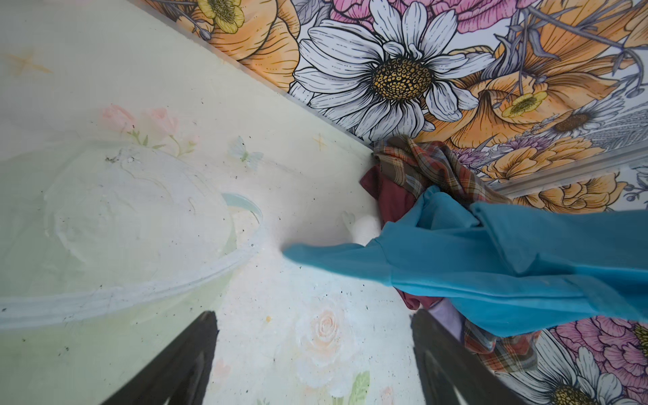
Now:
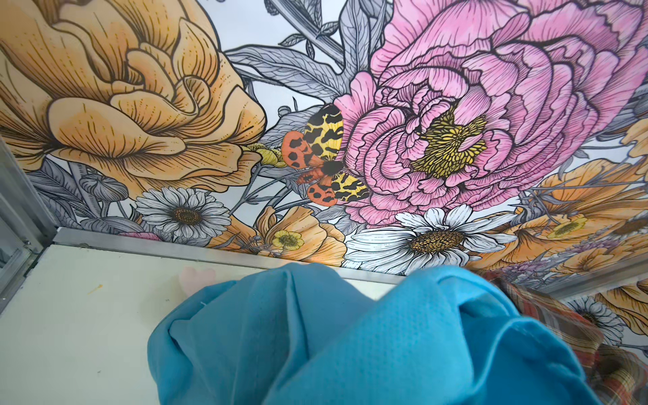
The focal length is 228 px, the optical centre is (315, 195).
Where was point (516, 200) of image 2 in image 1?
[505, 29]
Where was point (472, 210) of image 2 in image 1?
[456, 28]
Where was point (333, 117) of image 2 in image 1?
out of view
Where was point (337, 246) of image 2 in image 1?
[288, 47]
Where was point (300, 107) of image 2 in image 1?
out of view
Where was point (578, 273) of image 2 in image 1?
[499, 181]
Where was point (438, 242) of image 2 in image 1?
[403, 84]
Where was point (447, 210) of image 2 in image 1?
[431, 15]
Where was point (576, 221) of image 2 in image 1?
[536, 96]
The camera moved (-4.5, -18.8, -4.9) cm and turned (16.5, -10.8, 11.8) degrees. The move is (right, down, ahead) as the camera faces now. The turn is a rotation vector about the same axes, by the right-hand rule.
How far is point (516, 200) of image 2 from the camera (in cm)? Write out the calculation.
Same point in image 1: (505, 29)
Lens distortion: small, but non-square pixels can throw off triangulation
Depth by eye ≈ 37.1 cm
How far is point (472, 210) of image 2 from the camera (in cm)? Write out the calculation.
Same point in image 1: (456, 28)
Lens distortion: small, but non-square pixels can throw off triangulation
Depth by eye ≈ 38.2 cm
